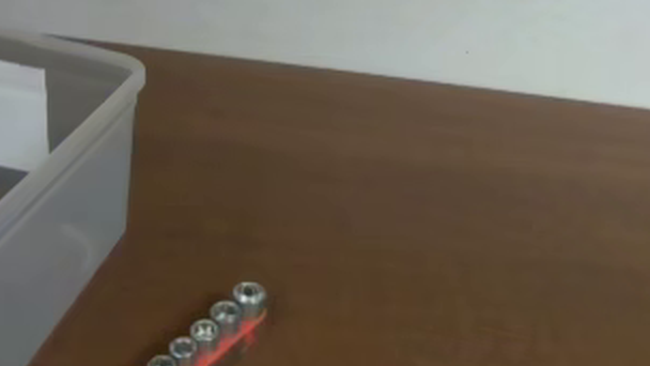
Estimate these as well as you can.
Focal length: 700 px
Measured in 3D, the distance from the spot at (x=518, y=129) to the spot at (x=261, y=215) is 10.0 in.
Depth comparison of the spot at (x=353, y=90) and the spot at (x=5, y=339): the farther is the spot at (x=353, y=90).
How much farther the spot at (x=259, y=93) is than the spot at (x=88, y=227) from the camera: 9.0 in.
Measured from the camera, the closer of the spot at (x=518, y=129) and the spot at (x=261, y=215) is the spot at (x=261, y=215).
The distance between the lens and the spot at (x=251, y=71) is 23.7 in.
